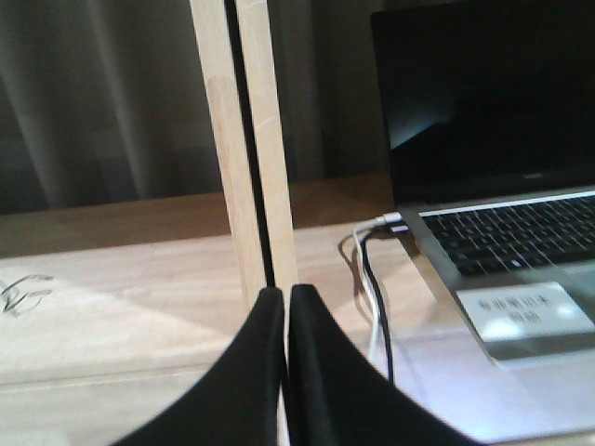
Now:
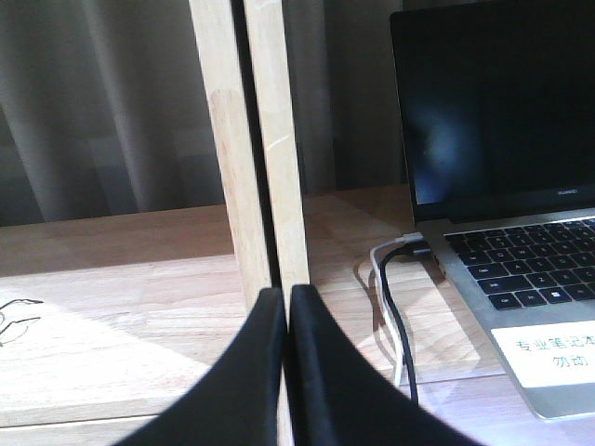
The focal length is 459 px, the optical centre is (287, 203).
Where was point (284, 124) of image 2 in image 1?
[270, 107]
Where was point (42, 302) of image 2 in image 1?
[53, 278]
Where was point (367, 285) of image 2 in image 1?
[350, 260]
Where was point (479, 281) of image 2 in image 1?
[449, 253]
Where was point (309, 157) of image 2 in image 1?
[299, 148]
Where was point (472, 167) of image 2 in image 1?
[447, 154]
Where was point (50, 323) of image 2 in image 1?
[61, 295]
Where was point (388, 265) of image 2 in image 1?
[368, 241]
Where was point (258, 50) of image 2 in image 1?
[248, 43]
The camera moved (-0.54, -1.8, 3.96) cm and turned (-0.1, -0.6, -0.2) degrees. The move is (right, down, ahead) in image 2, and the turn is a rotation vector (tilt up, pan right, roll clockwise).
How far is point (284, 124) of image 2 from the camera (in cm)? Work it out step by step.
Same point in image 1: (270, 107)
Lens distortion: small
Without the rotation = (270, 107) rotated by (0.1, 0.6, 0.2) degrees = (275, 106)
Disparity in y = 106 - 124 = -18 px
Pixels from centre = 106 - 203 = -97 px
Depth = (focal length · move down - pixels from centre · move ahead) / disparity = (459 · (-1.8) - (-97) · 3.96) / (-18) = (-826.2 - (-384.12)) / (-18) = -442.08 / (-18) = 24.6 cm
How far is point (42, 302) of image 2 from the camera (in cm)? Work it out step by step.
Same point in image 1: (53, 278)
Lens distortion: small
Without the rotation = (53, 278) rotated by (0.1, 0.6, 0.2) degrees = (59, 276)
Disparity in y = 276 - 302 = -26 px
Pixels from centre = 276 - 203 = 73 px
Depth = (focal length · move down - pixels from centre · move ahead) / disparity = (459 · (-1.8) - 73 · 3.96) / (-26) = (-826.2 - 289.08) / (-26) = -1115.28 / (-26) = 42.9 cm
